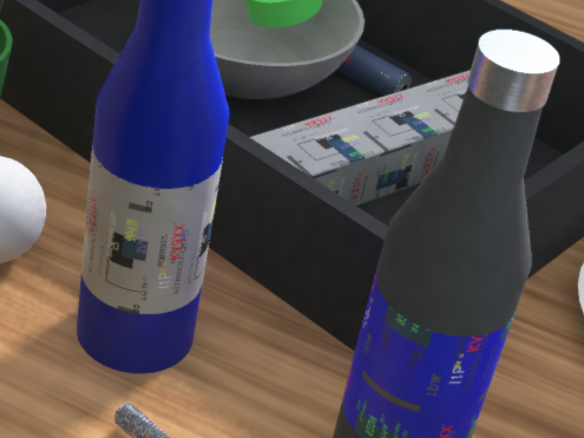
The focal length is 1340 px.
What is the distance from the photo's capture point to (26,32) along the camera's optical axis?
780mm

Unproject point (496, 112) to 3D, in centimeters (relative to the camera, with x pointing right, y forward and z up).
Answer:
(7.5, 49.9, 3.9)

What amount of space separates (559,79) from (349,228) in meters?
0.25

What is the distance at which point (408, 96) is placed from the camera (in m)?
0.83

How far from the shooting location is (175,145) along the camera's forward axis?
57.6cm

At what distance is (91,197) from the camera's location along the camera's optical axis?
61.5cm

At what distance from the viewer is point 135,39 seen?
570 millimetres

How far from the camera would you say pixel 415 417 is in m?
0.57

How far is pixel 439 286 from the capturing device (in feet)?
1.74

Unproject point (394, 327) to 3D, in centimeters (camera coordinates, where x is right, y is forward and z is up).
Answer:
(4.2, 55.4, -4.5)

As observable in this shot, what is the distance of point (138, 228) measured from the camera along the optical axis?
1.978 ft

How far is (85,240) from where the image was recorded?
0.64 m

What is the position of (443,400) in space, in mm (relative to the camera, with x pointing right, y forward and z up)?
(63, 567, -76)
